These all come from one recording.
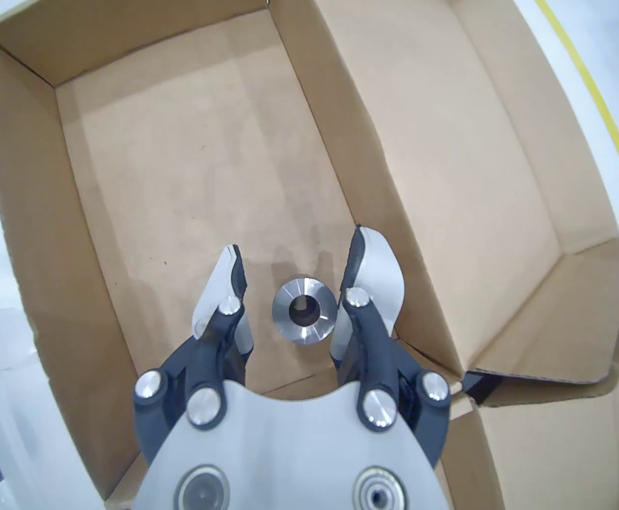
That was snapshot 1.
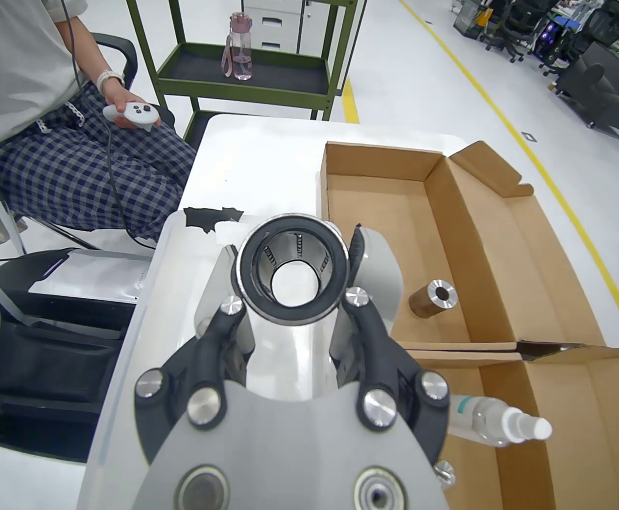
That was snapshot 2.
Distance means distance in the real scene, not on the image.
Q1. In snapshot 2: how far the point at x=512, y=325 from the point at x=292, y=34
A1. 78.9 inches

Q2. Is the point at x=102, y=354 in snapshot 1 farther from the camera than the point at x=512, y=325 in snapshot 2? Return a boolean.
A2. false

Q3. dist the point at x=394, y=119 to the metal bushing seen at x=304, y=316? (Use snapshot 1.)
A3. 5.0 inches

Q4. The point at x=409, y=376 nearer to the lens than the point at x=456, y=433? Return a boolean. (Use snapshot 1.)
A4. true

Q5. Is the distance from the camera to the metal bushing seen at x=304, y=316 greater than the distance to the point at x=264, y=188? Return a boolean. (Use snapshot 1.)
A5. false

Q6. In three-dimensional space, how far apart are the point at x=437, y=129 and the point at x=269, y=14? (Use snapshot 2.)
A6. 54.1 inches

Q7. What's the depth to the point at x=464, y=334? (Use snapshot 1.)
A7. 5.0 inches

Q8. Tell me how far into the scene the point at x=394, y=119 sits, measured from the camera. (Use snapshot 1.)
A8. 5.2 inches

